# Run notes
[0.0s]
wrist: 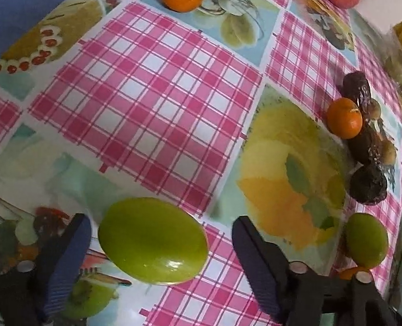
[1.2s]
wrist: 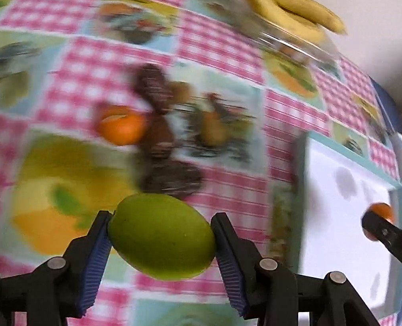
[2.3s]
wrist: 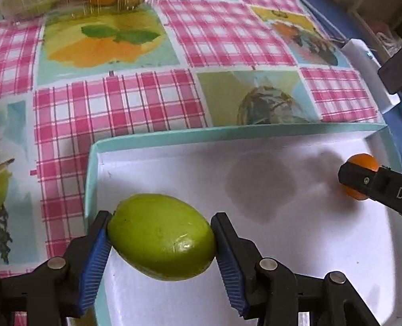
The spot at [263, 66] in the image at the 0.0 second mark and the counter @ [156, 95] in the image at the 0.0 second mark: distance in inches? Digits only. 4.0
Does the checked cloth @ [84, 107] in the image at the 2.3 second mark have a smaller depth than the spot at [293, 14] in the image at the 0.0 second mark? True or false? true
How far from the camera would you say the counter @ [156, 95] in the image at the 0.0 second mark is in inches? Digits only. 5.8
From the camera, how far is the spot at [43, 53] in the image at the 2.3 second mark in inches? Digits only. 6.1
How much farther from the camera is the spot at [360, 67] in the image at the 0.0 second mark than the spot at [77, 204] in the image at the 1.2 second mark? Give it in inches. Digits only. 3.2
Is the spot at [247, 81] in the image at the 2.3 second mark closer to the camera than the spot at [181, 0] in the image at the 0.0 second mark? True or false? false
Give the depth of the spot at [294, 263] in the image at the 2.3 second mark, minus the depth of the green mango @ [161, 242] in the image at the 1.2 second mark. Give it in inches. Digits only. 2.7
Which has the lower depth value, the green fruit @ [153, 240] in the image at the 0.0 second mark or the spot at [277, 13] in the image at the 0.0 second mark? green fruit @ [153, 240] in the image at the 0.0 second mark
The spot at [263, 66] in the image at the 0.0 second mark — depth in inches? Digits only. 7.5
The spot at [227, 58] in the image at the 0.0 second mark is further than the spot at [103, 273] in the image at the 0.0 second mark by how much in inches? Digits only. 2.6
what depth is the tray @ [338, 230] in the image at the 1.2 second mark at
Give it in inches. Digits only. 11.0
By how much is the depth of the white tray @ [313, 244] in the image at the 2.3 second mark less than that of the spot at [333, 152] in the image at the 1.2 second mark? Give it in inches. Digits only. 5.3
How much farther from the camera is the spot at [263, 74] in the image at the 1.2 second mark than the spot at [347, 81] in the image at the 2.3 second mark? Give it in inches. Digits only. 2.4
